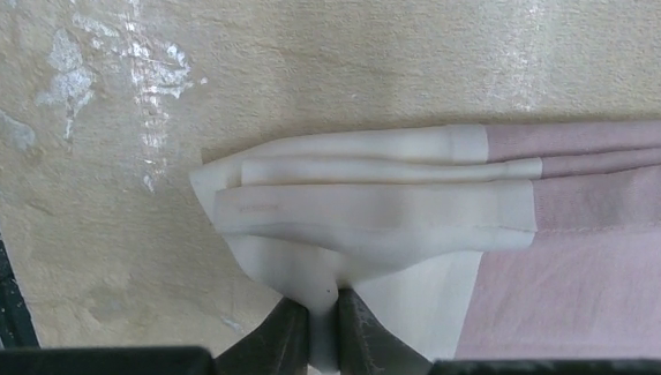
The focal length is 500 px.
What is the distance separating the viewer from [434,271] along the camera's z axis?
0.14 m

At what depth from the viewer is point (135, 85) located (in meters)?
0.12

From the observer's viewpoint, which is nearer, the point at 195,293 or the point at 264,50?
the point at 264,50

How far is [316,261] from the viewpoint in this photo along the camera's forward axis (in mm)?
136

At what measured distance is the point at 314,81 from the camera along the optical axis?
0.404ft

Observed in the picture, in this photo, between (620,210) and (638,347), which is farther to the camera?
(638,347)

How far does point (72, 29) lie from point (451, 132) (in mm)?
95

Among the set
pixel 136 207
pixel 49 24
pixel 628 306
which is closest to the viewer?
pixel 49 24

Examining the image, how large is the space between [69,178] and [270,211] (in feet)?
0.18

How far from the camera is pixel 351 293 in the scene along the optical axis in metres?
0.13

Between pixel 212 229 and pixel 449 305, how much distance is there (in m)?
0.07

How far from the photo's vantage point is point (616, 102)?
0.13m

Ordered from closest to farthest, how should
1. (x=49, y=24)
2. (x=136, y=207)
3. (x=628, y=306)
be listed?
1. (x=49, y=24)
2. (x=136, y=207)
3. (x=628, y=306)

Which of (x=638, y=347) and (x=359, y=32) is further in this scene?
(x=638, y=347)

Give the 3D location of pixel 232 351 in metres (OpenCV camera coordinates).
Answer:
(-0.018, 0.030, 0.092)

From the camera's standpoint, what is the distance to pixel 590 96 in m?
0.13

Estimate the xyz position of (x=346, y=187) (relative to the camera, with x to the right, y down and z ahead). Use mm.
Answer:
(4, 0, 130)

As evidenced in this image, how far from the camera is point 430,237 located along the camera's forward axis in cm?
13.5

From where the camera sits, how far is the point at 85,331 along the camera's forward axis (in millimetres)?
154

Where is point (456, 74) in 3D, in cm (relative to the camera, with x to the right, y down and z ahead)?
(3.1, -2.8, 12.5)

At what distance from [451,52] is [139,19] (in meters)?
0.07

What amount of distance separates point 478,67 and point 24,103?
11.2 cm

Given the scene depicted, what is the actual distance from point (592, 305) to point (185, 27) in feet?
0.47
